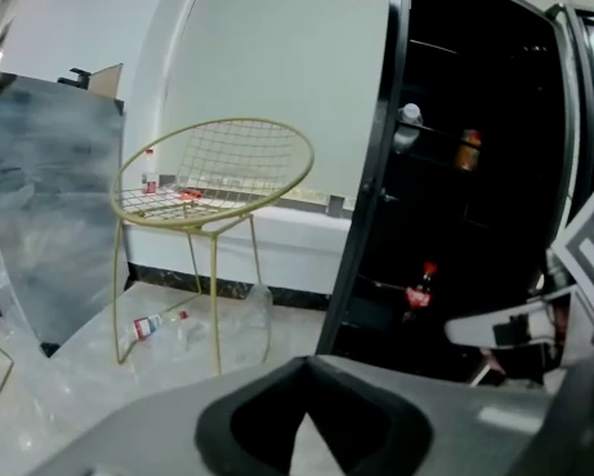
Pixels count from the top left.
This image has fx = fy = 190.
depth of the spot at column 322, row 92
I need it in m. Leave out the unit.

0.760

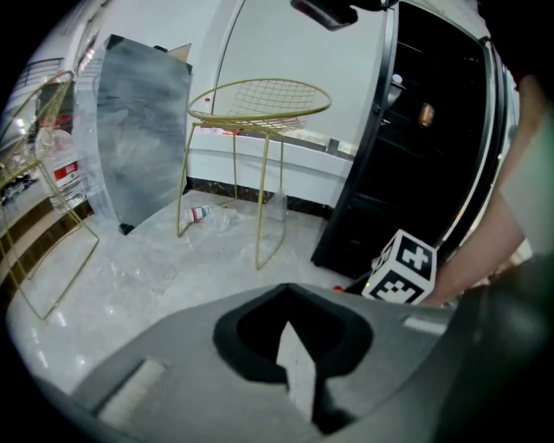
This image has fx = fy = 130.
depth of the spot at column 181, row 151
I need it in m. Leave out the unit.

0.601

